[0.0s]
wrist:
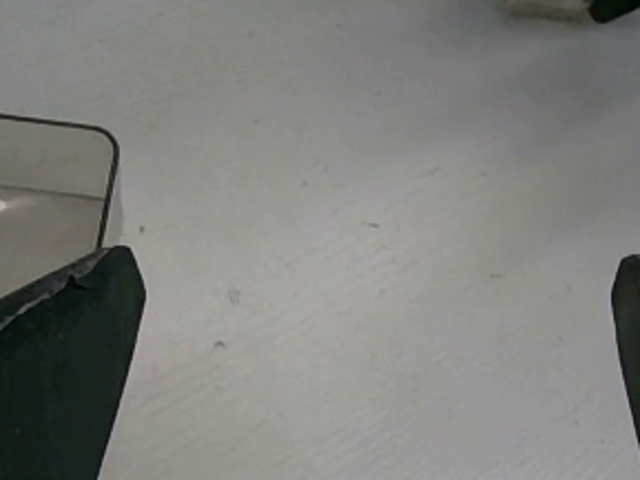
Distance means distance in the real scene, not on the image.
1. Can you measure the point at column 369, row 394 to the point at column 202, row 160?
approximately 117 mm
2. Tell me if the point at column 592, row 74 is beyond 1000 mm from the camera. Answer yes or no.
no
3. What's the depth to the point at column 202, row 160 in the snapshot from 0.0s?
approximately 366 mm
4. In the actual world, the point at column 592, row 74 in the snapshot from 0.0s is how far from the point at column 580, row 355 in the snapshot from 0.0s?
approximately 143 mm
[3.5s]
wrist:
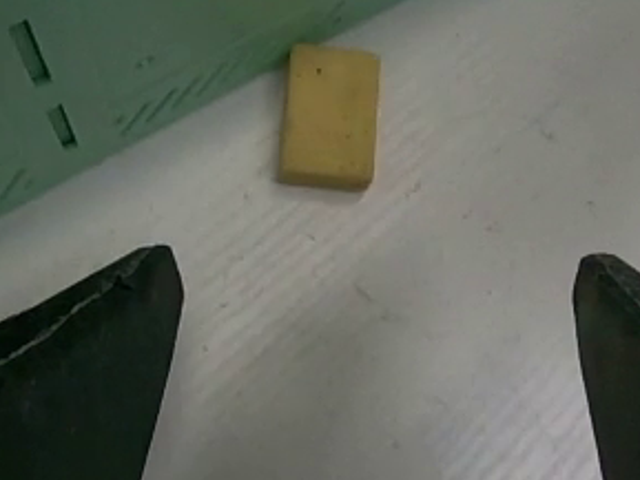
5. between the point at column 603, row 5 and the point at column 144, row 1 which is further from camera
the point at column 603, row 5
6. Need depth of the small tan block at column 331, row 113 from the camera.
approximately 203 mm
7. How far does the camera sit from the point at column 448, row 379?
approximately 206 mm
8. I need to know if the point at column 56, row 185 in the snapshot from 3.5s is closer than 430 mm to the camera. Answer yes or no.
yes
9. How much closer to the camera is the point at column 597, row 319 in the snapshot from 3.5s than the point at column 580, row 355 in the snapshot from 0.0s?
233 mm
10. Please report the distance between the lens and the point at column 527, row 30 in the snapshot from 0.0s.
approximately 419 mm
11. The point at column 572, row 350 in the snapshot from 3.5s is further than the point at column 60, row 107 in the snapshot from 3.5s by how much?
approximately 42 mm
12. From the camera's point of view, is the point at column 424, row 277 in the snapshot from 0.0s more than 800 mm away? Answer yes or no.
no
